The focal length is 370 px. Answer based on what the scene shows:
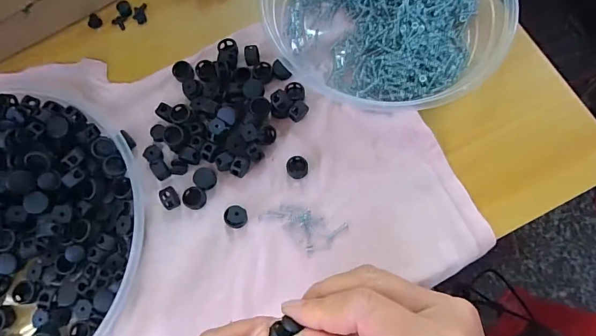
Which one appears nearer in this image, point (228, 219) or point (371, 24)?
point (228, 219)

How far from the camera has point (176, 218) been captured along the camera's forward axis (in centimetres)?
29.6

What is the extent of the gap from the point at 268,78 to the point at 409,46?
0.12 m

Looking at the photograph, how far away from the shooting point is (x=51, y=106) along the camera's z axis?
0.29 m

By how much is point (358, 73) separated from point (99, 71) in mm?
226

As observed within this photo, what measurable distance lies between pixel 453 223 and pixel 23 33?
15.67 inches

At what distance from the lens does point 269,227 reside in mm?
289

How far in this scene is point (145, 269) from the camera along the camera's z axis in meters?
0.29

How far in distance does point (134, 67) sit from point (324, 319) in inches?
11.31

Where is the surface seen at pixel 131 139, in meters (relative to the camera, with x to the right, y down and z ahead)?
(-0.140, -0.024, 0.311)

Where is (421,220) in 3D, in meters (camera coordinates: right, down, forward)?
(0.096, 0.041, 0.287)

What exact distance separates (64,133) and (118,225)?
8.3 cm

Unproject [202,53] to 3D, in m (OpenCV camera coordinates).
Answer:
(-0.085, -0.101, 0.327)

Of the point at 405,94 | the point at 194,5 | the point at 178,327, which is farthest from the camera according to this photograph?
the point at 194,5

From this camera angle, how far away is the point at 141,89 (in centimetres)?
32.2

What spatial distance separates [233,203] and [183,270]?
0.06 meters

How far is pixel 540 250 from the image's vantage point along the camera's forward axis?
0.80m

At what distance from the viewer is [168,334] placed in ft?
0.89

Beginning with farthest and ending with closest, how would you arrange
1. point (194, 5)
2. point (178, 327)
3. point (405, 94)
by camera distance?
point (194, 5)
point (405, 94)
point (178, 327)

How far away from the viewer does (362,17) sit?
1.067 feet

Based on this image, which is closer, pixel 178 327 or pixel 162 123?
pixel 178 327

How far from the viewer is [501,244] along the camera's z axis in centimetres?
81.3

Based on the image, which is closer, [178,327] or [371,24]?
[178,327]
